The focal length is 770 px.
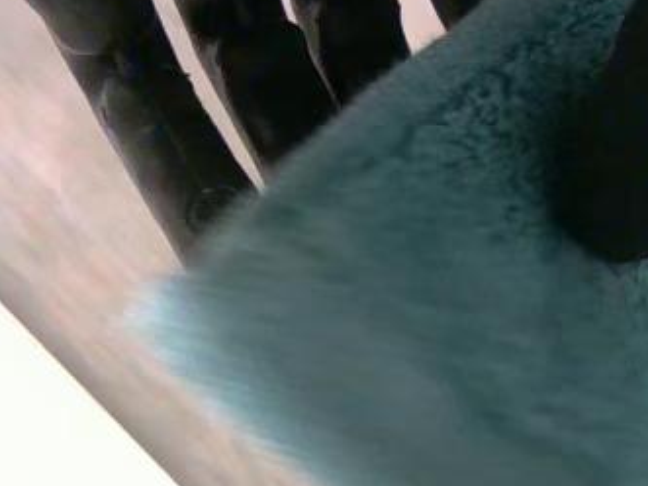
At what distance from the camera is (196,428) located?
691mm

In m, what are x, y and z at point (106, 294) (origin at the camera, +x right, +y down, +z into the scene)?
(-0.190, 0.047, 0.713)

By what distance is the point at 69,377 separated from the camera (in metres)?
0.702

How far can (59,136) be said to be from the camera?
72.6 cm

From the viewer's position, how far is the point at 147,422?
698 millimetres

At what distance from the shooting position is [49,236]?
0.725 metres

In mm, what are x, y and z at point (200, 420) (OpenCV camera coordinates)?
(-107, 157, 691)

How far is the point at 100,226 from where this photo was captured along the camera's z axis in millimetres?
717

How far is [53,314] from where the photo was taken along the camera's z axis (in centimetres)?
72.0

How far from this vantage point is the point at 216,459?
0.686 meters

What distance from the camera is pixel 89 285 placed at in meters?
0.717
